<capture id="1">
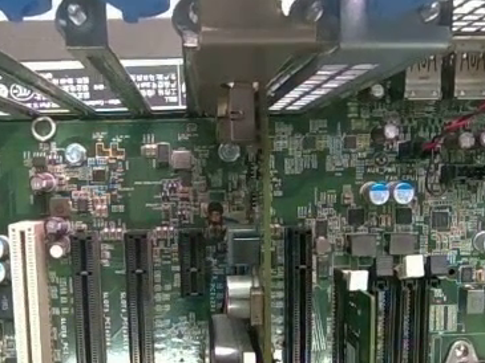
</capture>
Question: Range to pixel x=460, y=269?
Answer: 0.21 meters.

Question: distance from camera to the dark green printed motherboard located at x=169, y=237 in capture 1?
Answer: 0.20 meters.

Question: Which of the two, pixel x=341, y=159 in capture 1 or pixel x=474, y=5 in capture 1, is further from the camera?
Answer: Pixel x=341, y=159 in capture 1.

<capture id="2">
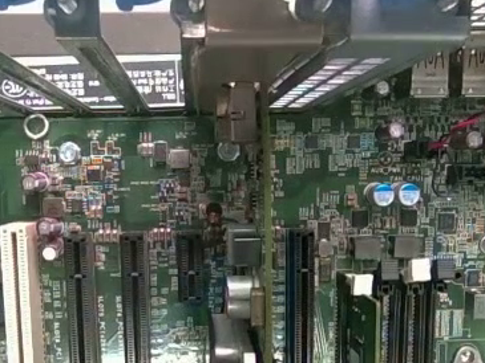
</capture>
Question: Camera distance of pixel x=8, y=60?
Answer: 0.10 meters.

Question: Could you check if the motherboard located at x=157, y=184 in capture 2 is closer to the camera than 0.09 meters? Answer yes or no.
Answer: No.

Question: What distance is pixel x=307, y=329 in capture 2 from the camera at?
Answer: 0.19 meters.

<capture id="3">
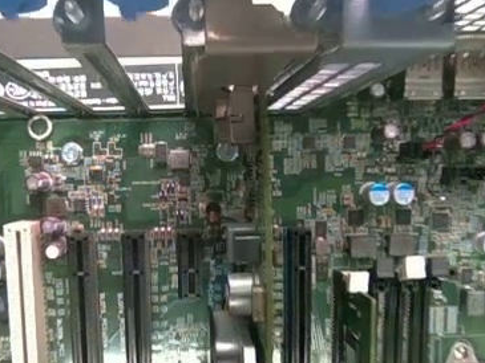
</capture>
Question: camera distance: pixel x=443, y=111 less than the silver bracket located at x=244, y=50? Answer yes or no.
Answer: No.

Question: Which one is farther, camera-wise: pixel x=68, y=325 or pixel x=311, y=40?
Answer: Pixel x=68, y=325.

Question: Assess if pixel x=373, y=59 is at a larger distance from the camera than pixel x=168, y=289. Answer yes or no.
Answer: No.

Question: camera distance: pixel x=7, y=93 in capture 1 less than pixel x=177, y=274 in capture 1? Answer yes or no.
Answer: Yes.

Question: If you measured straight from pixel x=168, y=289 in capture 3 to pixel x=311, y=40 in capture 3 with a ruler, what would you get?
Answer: 0.13 meters.

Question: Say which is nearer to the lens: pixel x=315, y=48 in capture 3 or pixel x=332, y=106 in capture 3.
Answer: Pixel x=315, y=48 in capture 3.

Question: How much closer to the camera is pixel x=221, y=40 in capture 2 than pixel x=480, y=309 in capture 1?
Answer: 0.12 meters.

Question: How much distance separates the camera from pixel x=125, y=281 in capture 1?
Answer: 0.20 meters.

